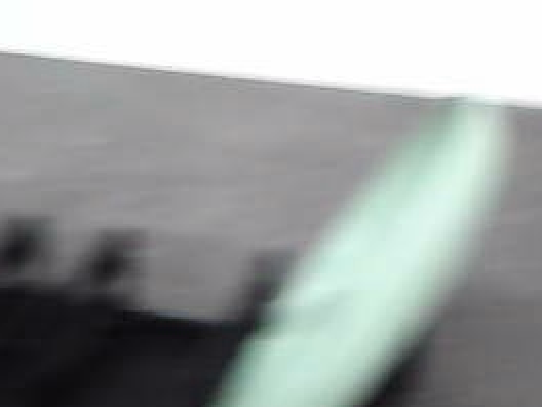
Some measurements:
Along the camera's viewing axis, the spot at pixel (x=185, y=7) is 0.839 m out.
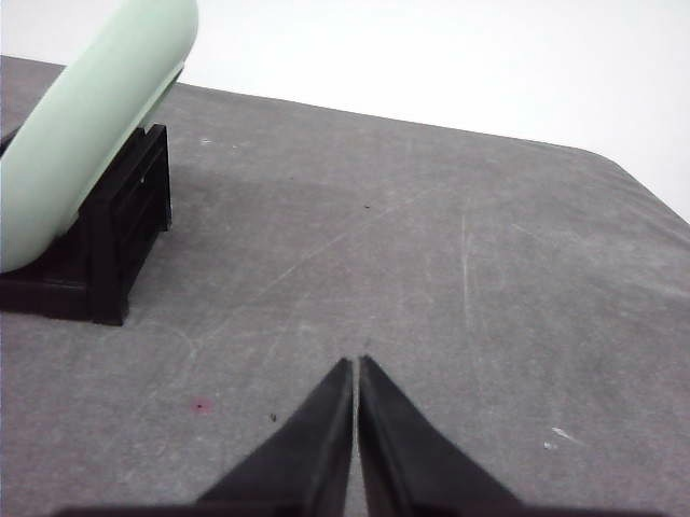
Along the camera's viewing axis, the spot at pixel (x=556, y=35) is 0.634 m out.
